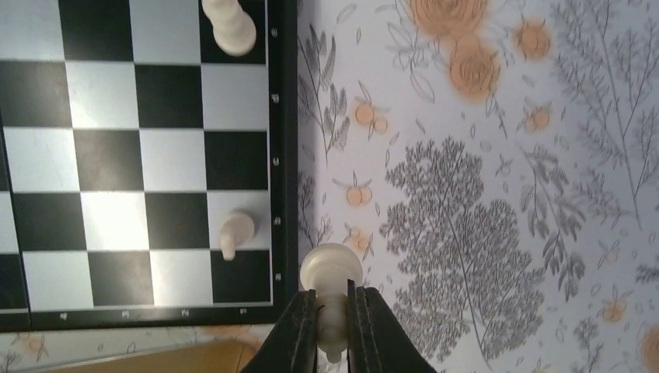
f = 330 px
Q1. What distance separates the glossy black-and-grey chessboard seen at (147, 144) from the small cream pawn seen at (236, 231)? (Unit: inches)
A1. Straight line: 2.5 in.

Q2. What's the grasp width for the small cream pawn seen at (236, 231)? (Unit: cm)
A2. Somewhere near 1.5 cm.

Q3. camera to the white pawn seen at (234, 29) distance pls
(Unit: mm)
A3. It's 139 mm away.

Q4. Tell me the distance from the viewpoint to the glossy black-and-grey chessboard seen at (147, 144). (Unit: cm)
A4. Close to 16.7 cm.

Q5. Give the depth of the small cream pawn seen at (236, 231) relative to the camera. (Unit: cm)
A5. About 16.9 cm from the camera.

